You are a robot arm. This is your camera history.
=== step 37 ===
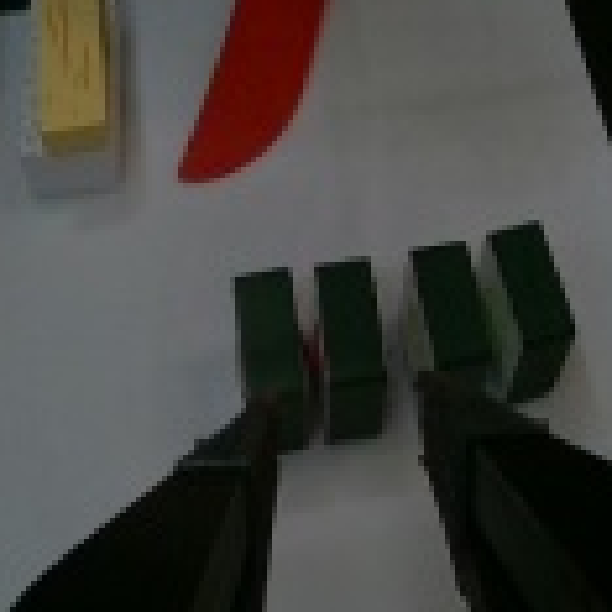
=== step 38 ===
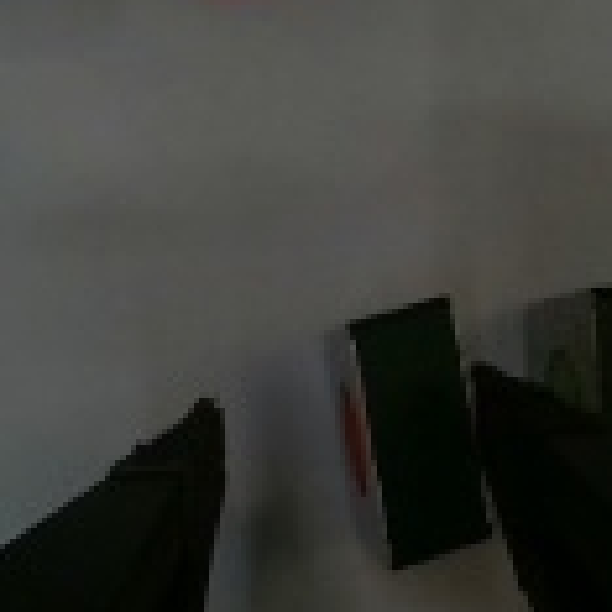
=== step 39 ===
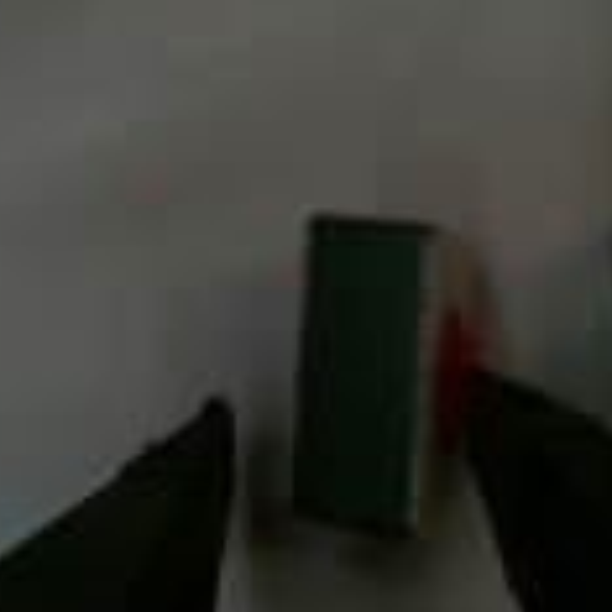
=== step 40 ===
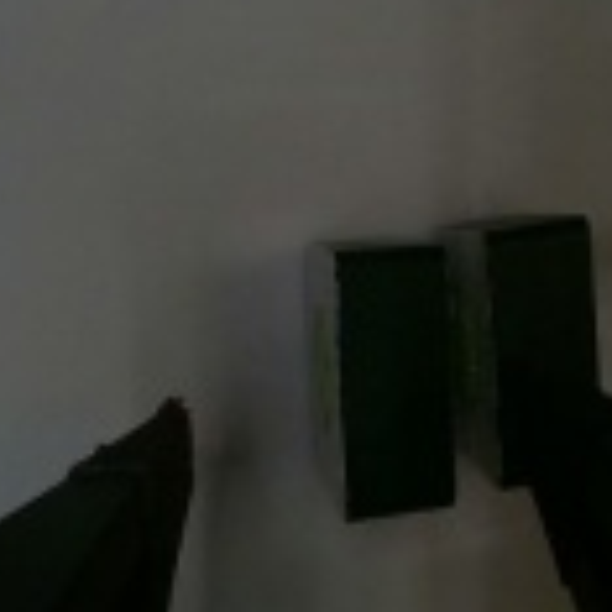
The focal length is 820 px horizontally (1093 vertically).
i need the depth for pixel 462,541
188 mm
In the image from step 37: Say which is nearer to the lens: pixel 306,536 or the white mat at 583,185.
pixel 306,536
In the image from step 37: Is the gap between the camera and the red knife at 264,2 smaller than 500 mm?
yes
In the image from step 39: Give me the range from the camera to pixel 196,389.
168 mm
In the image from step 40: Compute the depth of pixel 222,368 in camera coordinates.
178 mm
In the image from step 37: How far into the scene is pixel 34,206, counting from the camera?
336 mm
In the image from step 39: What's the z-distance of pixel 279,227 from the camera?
165 mm
